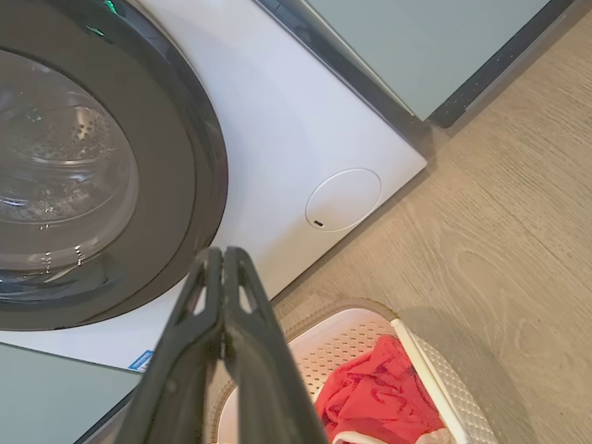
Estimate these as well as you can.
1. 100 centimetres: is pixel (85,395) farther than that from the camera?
No
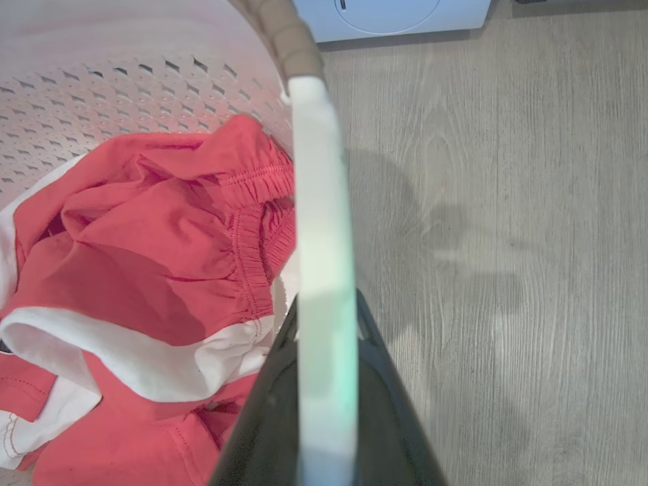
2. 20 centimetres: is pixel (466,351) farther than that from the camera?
Yes
